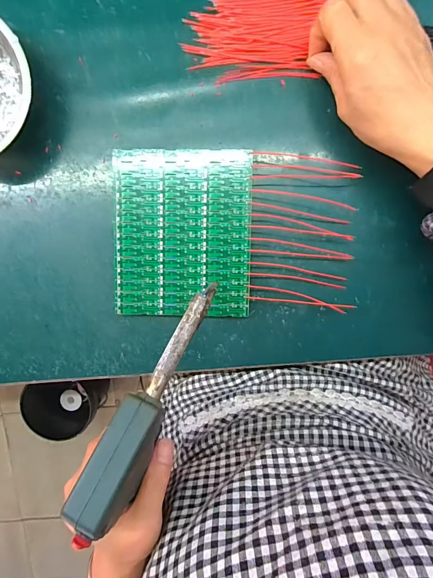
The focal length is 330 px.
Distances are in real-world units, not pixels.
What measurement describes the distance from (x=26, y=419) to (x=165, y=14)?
3.198ft

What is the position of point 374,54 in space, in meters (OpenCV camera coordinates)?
(0.112, -0.165, 0.231)

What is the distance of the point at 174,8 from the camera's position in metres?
0.29

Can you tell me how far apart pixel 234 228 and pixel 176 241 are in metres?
0.06

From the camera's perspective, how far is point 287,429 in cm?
34.0

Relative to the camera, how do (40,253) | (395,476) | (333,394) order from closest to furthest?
(395,476) → (40,253) → (333,394)

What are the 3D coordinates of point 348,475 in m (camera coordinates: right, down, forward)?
(0.098, 0.138, 0.241)

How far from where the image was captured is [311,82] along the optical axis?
294mm

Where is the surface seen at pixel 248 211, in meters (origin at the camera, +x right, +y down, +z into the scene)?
(0.029, -0.070, 0.297)

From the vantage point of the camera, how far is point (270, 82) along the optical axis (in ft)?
0.97

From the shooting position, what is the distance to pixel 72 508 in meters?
0.19

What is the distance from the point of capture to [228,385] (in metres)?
0.39

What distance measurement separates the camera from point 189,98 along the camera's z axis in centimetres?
30.1

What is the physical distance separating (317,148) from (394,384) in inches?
10.74

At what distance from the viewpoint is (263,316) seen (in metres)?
0.32

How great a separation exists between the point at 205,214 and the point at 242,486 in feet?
0.75

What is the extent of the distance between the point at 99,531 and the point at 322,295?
251 mm

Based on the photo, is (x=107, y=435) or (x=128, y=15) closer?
(x=107, y=435)

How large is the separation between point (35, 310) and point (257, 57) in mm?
317

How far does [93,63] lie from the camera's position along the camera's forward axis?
300 mm

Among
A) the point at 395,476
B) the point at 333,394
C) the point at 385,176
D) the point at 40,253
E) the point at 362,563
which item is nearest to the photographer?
the point at 362,563

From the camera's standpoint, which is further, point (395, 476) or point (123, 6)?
point (123, 6)

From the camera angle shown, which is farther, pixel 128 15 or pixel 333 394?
pixel 333 394
